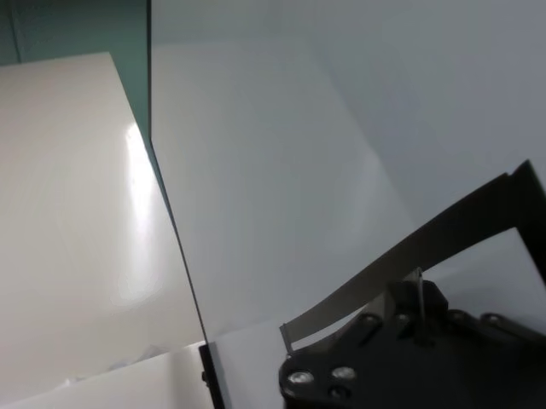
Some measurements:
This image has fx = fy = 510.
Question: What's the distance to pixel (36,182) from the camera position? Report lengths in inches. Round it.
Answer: Roughly 61 inches.

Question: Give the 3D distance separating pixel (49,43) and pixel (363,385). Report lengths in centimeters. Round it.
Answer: Roughly 213 centimeters.

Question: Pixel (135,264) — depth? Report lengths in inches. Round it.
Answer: I'd estimate 56 inches.

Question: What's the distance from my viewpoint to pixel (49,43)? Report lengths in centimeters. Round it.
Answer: Roughly 194 centimeters.

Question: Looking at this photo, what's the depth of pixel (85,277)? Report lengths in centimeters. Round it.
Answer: It's roughly 138 centimeters from the lens.

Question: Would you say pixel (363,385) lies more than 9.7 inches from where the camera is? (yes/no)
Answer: no

